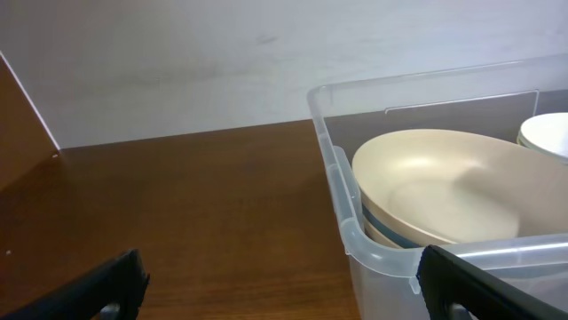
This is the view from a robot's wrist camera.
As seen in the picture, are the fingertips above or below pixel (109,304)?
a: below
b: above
b

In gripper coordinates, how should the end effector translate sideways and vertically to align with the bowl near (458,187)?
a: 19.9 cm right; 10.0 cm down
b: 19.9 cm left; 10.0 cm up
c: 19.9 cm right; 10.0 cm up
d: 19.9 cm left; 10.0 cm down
a

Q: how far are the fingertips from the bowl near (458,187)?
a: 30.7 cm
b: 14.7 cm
a

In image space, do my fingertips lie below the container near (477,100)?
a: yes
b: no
a

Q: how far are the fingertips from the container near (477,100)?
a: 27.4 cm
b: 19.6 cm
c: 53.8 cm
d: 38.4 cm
d

